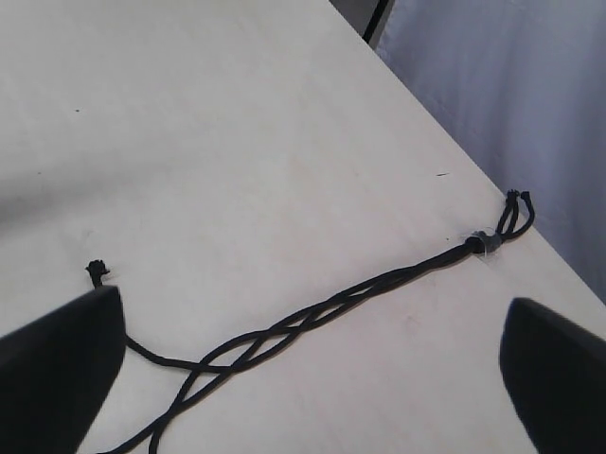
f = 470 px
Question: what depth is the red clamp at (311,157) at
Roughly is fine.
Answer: I can't tell, because I don't see any red clamp.

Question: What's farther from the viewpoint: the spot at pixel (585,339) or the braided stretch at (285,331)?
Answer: My answer is the braided stretch at (285,331).

